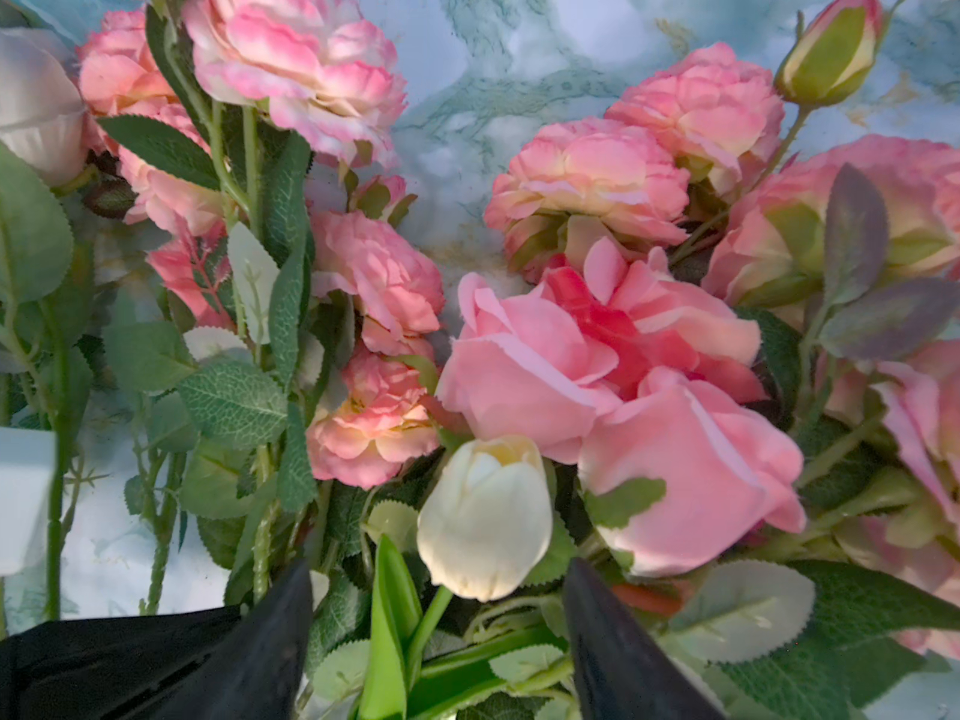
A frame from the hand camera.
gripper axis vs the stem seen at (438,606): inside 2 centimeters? no
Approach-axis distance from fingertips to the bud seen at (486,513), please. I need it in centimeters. 1.3 centimeters
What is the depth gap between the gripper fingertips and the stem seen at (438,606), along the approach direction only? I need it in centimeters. 2.0 centimeters
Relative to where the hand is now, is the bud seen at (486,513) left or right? right
